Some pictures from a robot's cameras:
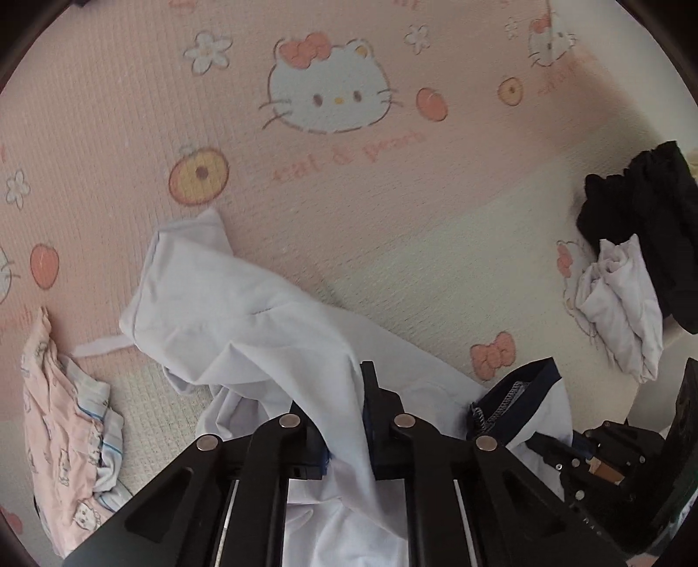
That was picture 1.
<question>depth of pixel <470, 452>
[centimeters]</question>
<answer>approximately 6.6 cm</answer>
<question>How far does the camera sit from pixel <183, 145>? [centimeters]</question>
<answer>approximately 20.6 cm</answer>
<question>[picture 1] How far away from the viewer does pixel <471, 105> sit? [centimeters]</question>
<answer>approximately 33.5 cm</answer>
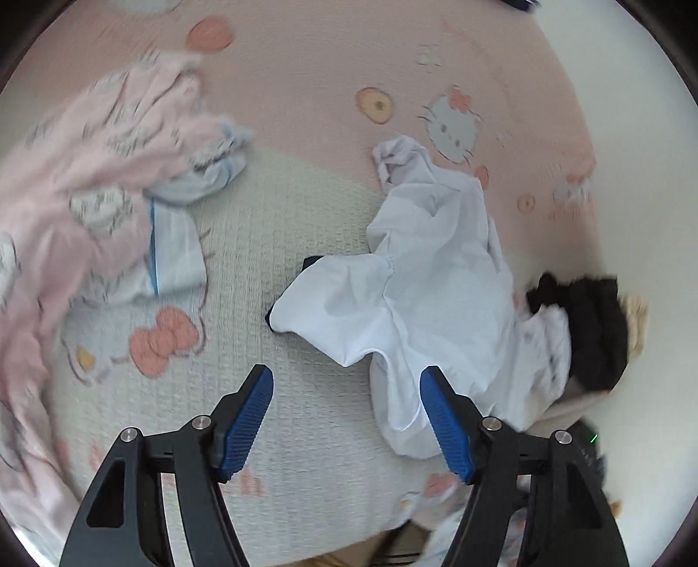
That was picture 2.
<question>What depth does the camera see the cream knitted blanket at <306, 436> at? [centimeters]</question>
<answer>approximately 17.5 cm</answer>
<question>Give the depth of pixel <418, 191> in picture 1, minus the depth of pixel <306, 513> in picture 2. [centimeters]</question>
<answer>12.1 cm</answer>
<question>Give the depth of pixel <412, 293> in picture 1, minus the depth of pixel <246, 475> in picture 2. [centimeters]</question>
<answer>8.4 cm</answer>
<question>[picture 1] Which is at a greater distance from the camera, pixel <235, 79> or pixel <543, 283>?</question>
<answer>pixel <543, 283></answer>
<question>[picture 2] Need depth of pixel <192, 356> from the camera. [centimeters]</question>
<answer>approximately 14.5 cm</answer>
